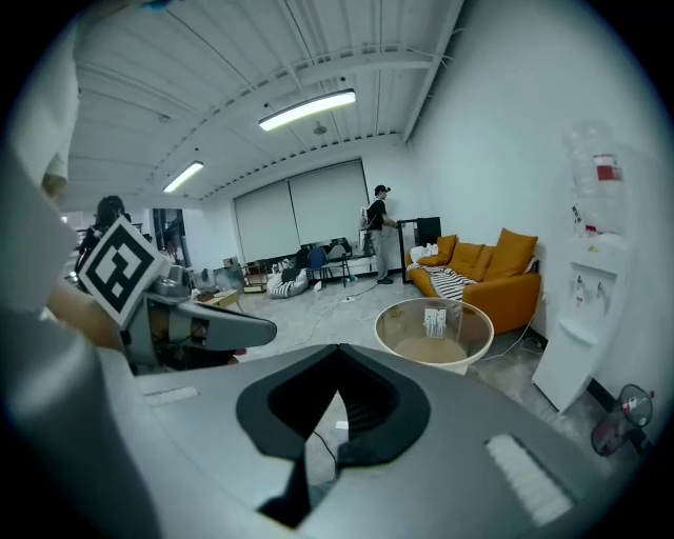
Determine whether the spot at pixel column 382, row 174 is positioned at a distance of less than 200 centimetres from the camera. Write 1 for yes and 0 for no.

0

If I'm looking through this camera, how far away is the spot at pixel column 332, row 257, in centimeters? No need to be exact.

314 centimetres

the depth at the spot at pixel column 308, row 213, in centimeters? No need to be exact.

325 centimetres

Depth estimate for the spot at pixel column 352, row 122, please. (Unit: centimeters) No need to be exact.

204 centimetres

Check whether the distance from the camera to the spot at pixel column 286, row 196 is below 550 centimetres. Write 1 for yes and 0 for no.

1

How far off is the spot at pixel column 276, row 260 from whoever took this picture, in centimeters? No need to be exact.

356 centimetres

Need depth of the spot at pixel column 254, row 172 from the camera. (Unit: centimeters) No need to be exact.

306 centimetres

